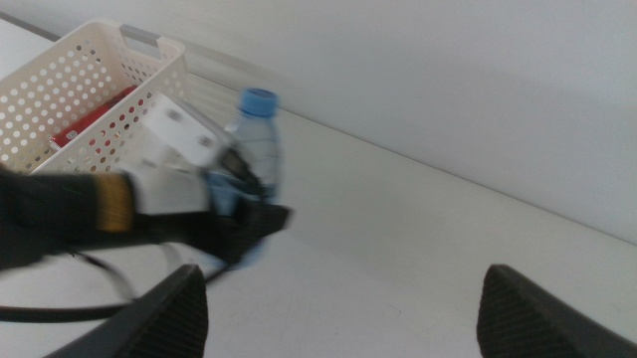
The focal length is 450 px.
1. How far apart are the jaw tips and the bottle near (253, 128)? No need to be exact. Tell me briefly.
From the fingertips, the distance to the bottle near (253, 128) comes to 0.26m.
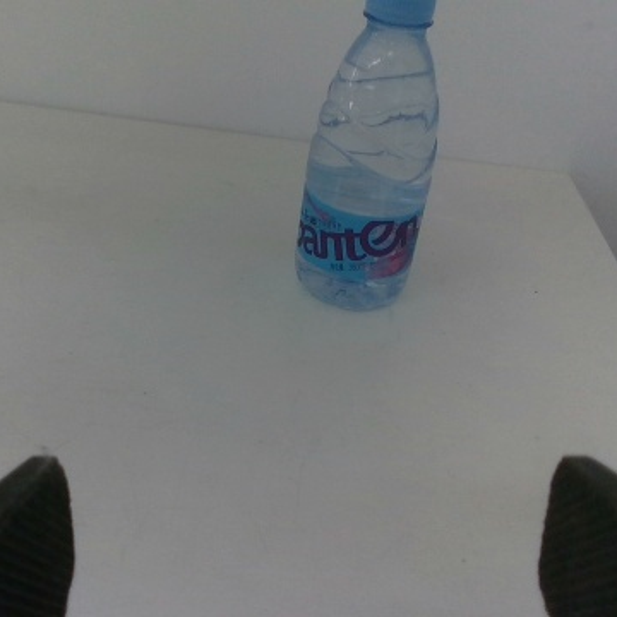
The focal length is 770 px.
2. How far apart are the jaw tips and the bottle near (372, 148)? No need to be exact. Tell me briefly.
From the fingertips, the distance to the bottle near (372, 148) comes to 0.29m.
